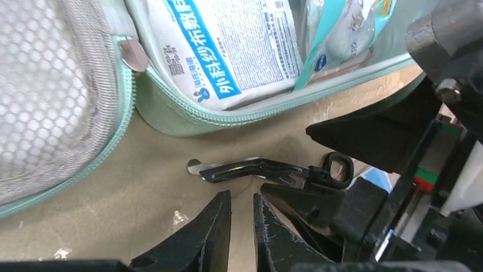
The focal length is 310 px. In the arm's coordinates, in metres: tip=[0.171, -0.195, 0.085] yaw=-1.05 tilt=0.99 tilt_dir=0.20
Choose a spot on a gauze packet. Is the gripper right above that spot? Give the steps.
Gauze packet: pixel (226, 39)
Spot straight below the gripper: (197, 190)
Error right in the image ≈ 0.009 m
Error up in the image ≈ 0.098 m
Image right, in the arm's axes = (cos(yaw), sin(yaw)) = (cos(-1.05), sin(-1.05)) = (0.498, -0.867)
Image up, in the arm's axes = (-sin(yaw), cos(yaw)) = (0.867, 0.498)
Move = error right · image right + error up · image up = 0.009 · (0.498, -0.867) + 0.098 · (0.867, 0.498) = (0.089, 0.041) m
New position = tip + move = (0.171, -0.195) + (0.089, 0.041) = (0.260, -0.154) m
Distance to move = √(0.089² + 0.041²) = 0.098 m
Lined up (within 0.02 m)? 0.098 ≥ 0.02, so no
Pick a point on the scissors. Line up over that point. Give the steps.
Scissors: pixel (245, 169)
Spot straight below the gripper: (197, 190)
Error right in the image ≈ 0.035 m
Error up in the image ≈ 0.015 m
Image right, in the arm's axes = (cos(yaw), sin(yaw)) = (cos(-1.05), sin(-1.05)) = (0.498, -0.867)
Image up, in the arm's axes = (-sin(yaw), cos(yaw)) = (0.867, 0.498)
Move = error right · image right + error up · image up = 0.035 · (0.498, -0.867) + 0.015 · (0.867, 0.498) = (0.030, -0.023) m
New position = tip + move = (0.171, -0.195) + (0.030, -0.023) = (0.201, -0.218) m
Distance to move = √(0.030² + (-0.023)²) = 0.038 m
Lined up before moving (within 0.02 m)? 0.038 ≥ 0.02, so no
